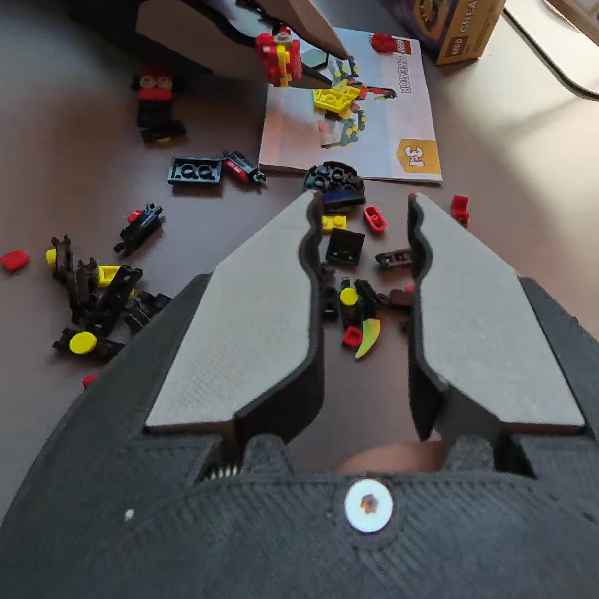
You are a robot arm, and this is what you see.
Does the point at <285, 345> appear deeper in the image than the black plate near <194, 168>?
nope
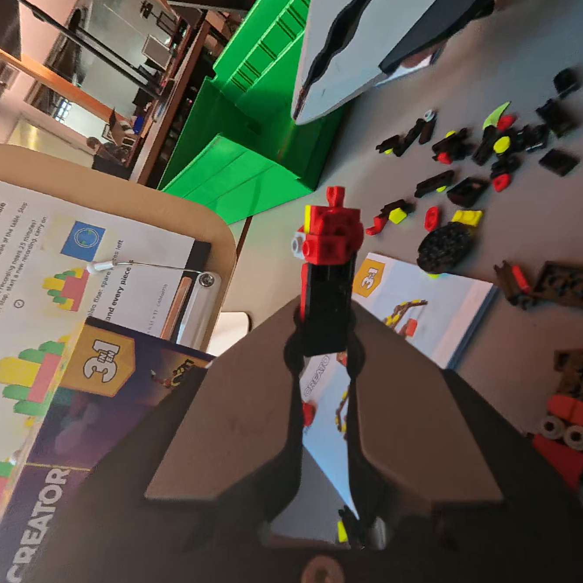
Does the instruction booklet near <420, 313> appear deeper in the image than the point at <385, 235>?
nope
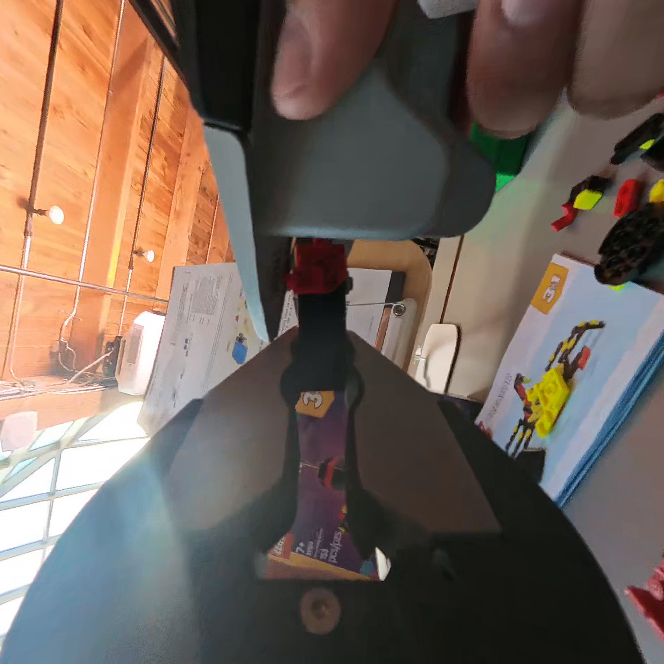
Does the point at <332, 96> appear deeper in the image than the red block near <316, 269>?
nope
